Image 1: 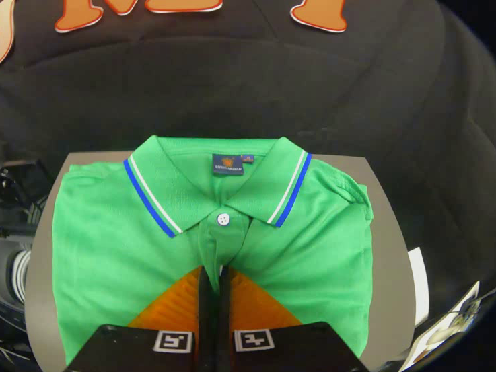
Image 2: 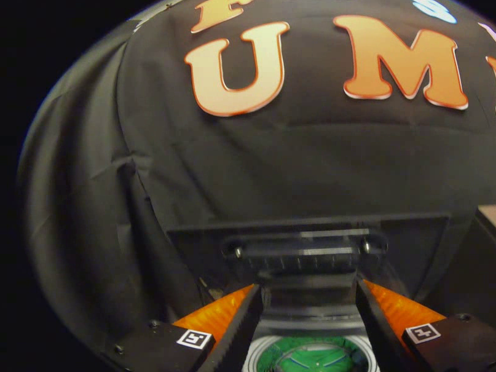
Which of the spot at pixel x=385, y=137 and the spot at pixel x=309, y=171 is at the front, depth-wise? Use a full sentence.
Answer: Comparing the spot at pixel x=385, y=137 and the spot at pixel x=309, y=171, the smaller distance from the camera belongs to the spot at pixel x=385, y=137.
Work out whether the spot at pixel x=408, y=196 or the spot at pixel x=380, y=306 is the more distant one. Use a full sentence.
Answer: Of the spot at pixel x=408, y=196 and the spot at pixel x=380, y=306, the more remote from the camera is the spot at pixel x=408, y=196.
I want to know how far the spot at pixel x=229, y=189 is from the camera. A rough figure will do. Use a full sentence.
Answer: As far as I can tell, the spot at pixel x=229, y=189 is 630 mm from the camera.
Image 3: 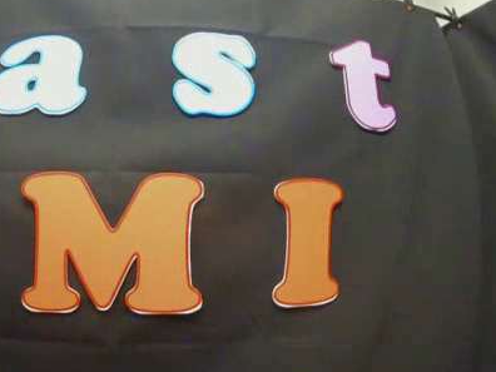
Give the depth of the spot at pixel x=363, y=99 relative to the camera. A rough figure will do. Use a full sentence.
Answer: Looking through the camera, the spot at pixel x=363, y=99 is about 970 mm away.
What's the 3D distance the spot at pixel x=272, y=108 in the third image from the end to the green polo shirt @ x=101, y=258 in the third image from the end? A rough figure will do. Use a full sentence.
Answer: A straight line from the spot at pixel x=272, y=108 in the third image from the end to the green polo shirt @ x=101, y=258 in the third image from the end would be 609 mm long.
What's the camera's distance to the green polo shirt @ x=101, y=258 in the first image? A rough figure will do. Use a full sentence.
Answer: The green polo shirt @ x=101, y=258 in the first image has a depth from the camera of 126 mm.
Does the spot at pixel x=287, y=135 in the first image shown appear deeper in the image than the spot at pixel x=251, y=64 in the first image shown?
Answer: yes
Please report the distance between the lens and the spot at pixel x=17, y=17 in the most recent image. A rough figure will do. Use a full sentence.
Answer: The spot at pixel x=17, y=17 in the most recent image appears at a camera distance of 788 mm.
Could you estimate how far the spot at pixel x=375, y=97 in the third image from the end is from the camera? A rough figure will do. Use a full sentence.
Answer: The distance from the camera to the spot at pixel x=375, y=97 in the third image from the end is 604 mm.
